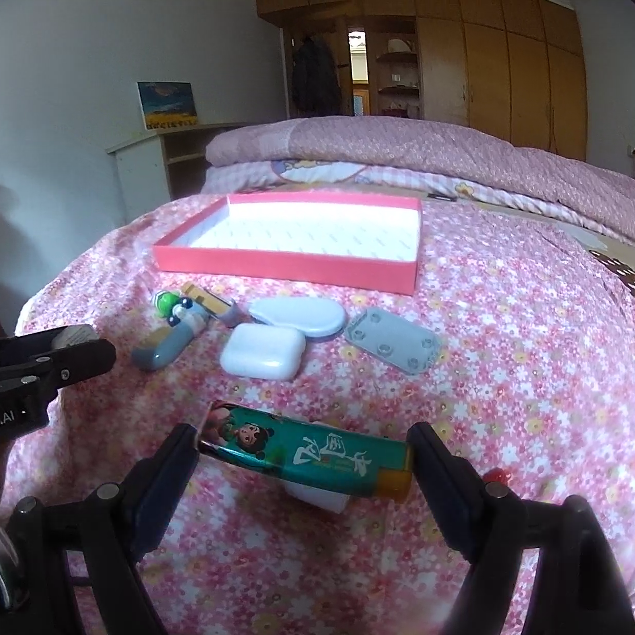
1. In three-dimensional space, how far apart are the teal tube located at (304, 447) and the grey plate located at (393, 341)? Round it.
14 centimeters
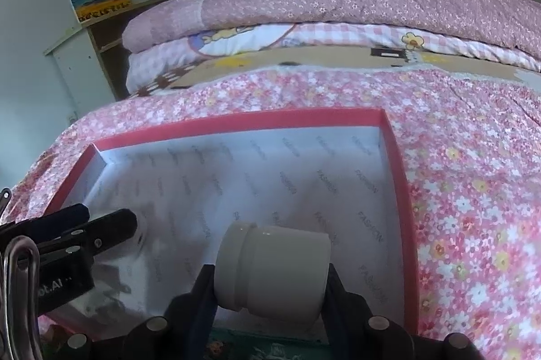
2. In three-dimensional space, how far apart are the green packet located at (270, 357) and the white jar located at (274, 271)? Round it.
5 centimeters
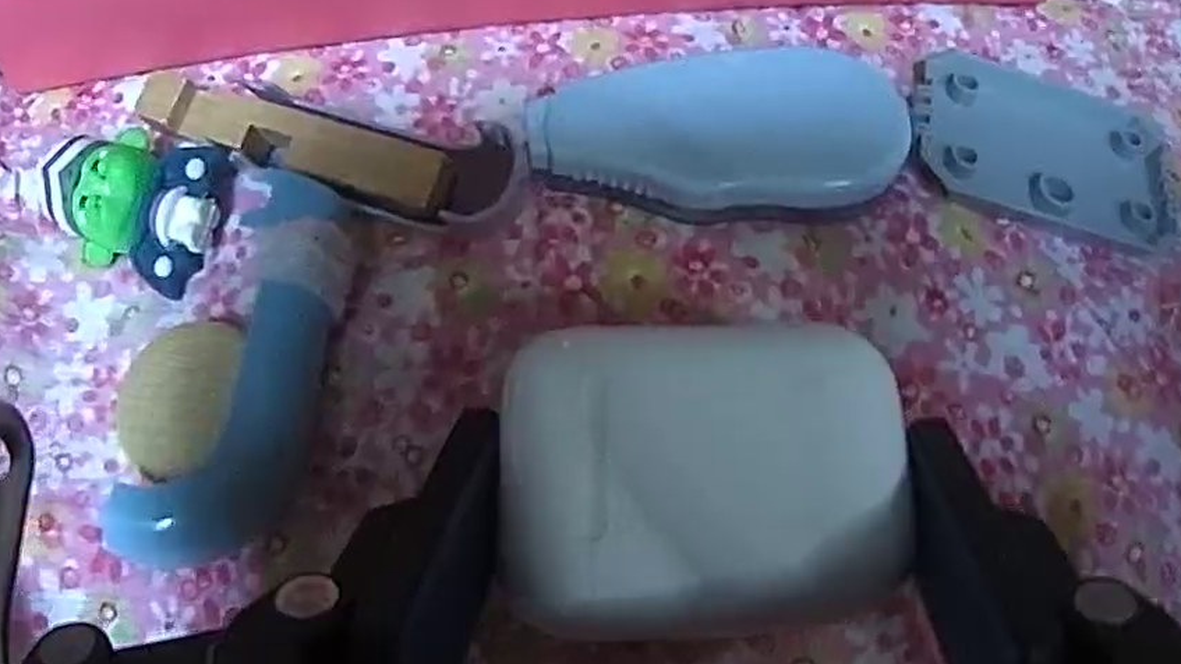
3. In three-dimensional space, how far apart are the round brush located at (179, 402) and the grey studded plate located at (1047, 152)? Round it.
18 centimeters
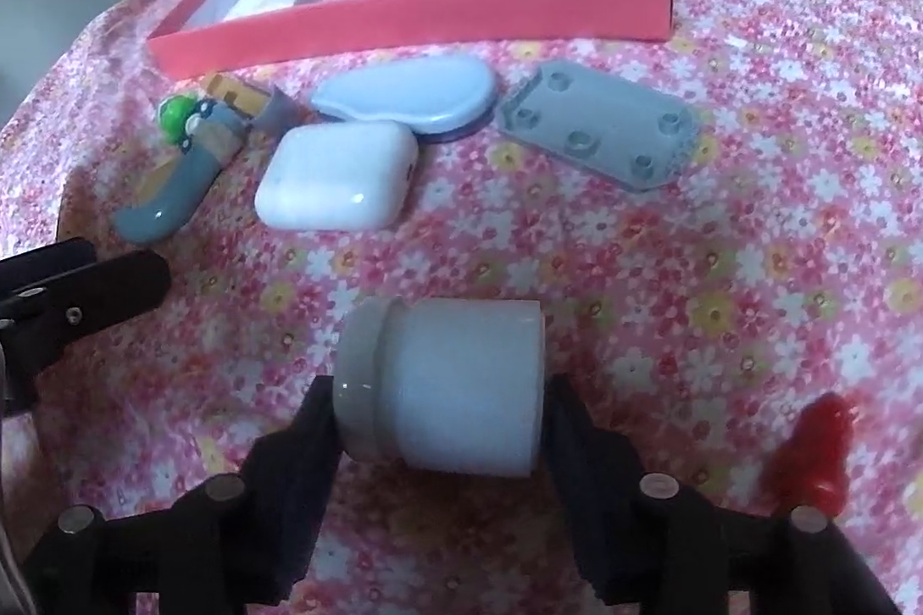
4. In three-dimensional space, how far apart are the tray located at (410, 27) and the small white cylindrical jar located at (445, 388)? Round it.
17 centimeters
